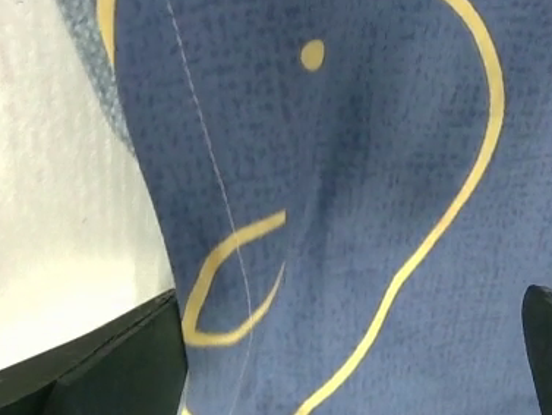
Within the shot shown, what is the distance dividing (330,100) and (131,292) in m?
0.077

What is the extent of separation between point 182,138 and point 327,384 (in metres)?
0.102

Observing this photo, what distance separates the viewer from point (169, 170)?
14.4cm

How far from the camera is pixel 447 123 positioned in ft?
0.489

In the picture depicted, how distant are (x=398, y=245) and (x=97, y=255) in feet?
0.275

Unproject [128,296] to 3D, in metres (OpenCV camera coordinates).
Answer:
(-0.041, 0.025, 0.166)

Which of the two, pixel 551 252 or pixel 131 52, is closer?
pixel 131 52

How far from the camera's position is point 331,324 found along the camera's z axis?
7.07 inches

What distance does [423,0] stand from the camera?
5.17 inches

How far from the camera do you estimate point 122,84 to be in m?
0.133

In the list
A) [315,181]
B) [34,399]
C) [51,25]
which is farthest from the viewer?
[315,181]

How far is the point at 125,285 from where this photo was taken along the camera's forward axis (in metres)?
0.164

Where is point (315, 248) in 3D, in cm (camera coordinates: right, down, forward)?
(1.2, 1.2, 16.4)

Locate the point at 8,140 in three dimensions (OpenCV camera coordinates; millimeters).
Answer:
(-61, -15, 140)

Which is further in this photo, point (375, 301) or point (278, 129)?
point (375, 301)

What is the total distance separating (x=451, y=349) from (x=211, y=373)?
82 mm

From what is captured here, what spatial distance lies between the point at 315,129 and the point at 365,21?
29mm

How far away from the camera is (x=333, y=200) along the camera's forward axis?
15.6cm

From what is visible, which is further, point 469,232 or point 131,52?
point 469,232

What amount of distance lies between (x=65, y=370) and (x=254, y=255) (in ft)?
0.237

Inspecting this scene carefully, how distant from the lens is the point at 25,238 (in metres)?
0.153

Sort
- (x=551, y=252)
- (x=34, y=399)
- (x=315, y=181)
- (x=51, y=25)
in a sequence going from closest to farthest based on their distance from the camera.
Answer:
(x=34, y=399)
(x=51, y=25)
(x=315, y=181)
(x=551, y=252)

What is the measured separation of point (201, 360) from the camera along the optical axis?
178mm
